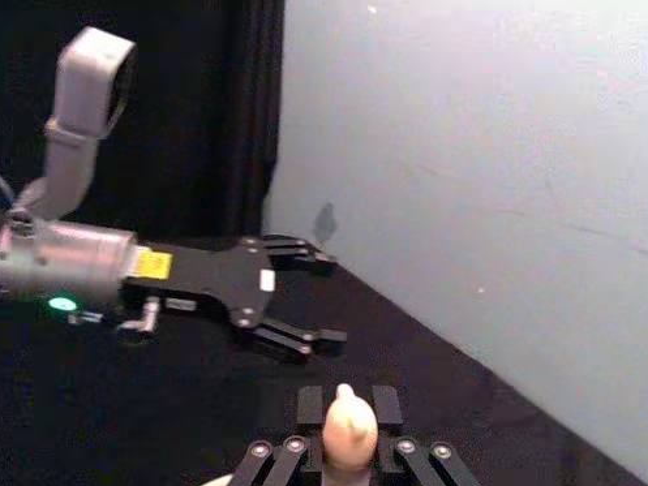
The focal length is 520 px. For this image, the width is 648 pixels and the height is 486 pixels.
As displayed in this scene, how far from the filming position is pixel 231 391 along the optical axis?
459 millimetres

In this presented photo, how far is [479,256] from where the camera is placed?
562 mm

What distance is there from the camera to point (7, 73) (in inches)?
29.02

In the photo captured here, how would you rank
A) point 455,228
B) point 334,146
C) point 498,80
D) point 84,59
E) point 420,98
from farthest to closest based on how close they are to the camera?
point 334,146, point 420,98, point 455,228, point 498,80, point 84,59

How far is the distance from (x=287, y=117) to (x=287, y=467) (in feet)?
2.812

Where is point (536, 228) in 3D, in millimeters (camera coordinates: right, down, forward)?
(207, -14, 498)

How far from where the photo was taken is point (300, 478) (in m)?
0.129

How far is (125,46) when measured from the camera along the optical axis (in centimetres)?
25.5

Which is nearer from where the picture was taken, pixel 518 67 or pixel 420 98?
pixel 518 67

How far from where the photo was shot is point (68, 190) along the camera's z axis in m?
0.288

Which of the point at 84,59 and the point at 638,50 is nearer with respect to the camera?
the point at 84,59

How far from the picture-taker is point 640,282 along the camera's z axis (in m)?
0.415

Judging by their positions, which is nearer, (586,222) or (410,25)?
(586,222)

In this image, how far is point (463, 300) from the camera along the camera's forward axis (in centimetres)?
58.5

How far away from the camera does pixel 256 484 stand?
0.123 m

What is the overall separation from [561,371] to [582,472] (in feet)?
0.315

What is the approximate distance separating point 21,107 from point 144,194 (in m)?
0.228

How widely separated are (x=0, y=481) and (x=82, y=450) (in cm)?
5.2

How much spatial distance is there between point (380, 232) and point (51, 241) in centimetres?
46.9

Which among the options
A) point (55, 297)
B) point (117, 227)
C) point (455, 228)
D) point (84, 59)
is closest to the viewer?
point (84, 59)

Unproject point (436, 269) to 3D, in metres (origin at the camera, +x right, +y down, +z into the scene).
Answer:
(0.136, 0.031, 0.622)

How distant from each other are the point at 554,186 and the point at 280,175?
57.5 cm

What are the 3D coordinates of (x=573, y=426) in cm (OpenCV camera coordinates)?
(23.0, 17.0, 47.1)
